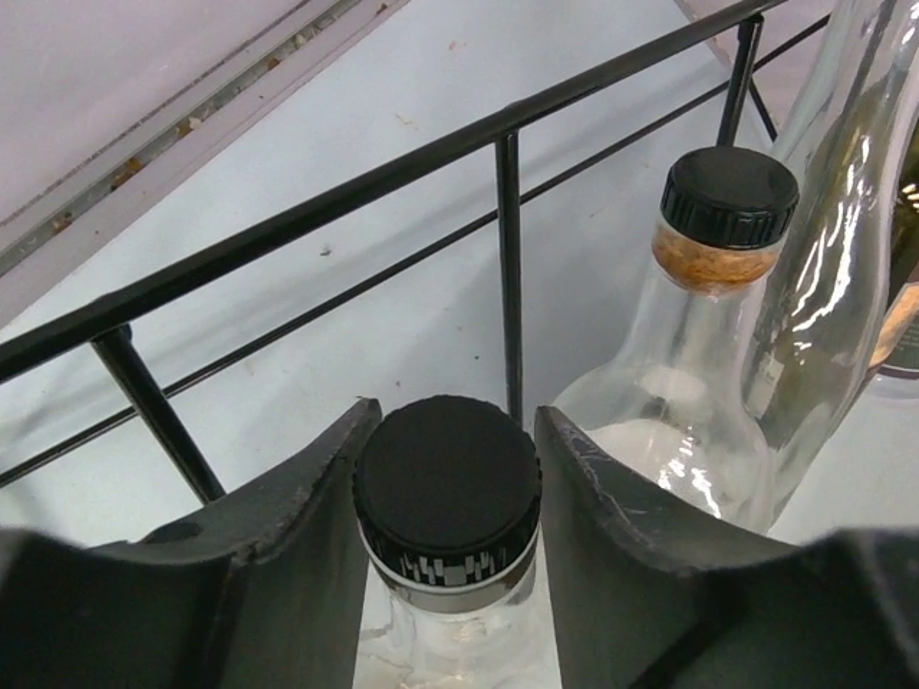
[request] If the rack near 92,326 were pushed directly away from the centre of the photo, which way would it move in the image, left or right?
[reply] left
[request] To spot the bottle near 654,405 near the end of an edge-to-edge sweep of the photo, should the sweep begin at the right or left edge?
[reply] left
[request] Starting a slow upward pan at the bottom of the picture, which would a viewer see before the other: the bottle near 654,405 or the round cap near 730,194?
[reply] the bottle
